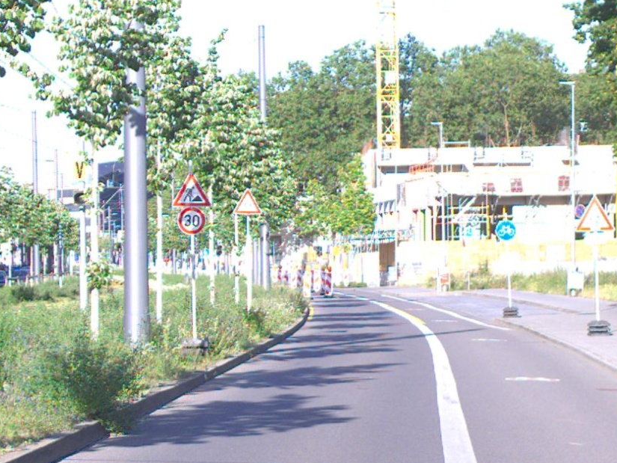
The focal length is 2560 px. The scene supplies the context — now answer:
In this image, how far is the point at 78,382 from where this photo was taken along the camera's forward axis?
22.1m

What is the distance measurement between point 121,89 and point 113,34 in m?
0.72

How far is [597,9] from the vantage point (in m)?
78.1

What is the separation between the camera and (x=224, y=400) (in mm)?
27820

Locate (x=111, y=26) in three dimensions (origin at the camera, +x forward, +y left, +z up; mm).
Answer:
(32370, 2485, 2565)

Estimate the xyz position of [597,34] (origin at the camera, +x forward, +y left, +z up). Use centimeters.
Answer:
(7806, -878, 594)

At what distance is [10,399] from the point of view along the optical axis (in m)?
20.9

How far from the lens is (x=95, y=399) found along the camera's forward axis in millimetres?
22115

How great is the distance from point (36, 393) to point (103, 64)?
11.6 meters

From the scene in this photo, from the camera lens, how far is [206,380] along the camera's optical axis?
99.8ft

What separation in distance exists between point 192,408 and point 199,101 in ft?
56.3

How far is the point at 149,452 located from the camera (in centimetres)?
2049

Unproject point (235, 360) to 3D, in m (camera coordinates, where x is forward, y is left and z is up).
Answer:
(35.61, 1.01, -1.79)

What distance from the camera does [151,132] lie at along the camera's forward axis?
3764 centimetres

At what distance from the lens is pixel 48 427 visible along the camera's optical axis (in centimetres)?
2051
